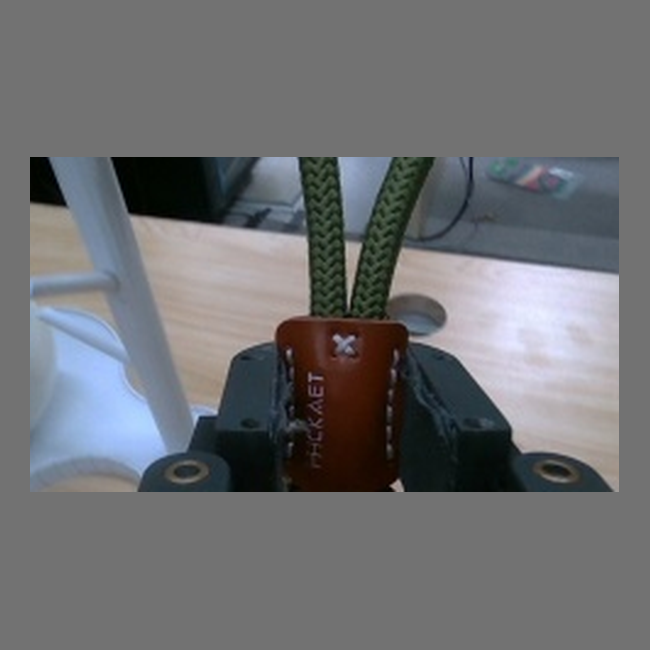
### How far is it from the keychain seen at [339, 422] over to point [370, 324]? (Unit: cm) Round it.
Close to 2 cm.

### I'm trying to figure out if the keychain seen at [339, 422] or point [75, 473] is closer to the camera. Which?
That would be the keychain seen at [339, 422].

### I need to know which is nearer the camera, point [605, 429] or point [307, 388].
Point [307, 388] is nearer the lens.

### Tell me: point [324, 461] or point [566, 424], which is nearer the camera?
Point [324, 461], it seems.

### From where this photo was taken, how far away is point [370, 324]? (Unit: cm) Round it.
Approximately 10 cm.

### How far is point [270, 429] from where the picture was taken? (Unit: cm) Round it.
I'd say 7 cm.

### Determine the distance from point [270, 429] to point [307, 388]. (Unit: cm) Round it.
Roughly 2 cm.

